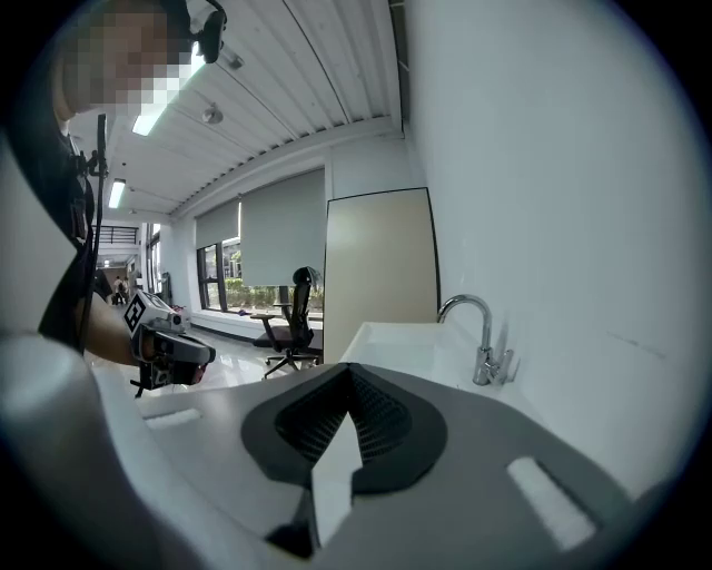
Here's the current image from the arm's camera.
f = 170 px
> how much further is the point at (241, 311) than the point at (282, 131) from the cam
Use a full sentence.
Along the optical axis, the point at (241, 311) is offset behind the point at (282, 131) by 1.30 metres.
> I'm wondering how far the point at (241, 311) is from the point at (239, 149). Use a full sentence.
The straight-line distance between the point at (239, 149) and the point at (241, 311) is 2.84 metres.
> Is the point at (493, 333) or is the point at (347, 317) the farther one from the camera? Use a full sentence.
In this photo, of the point at (493, 333) and the point at (347, 317), the more distant one is the point at (347, 317).
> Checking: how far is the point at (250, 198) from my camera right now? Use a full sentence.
In this image, the depth of the point at (250, 198) is roughly 2.52 metres.
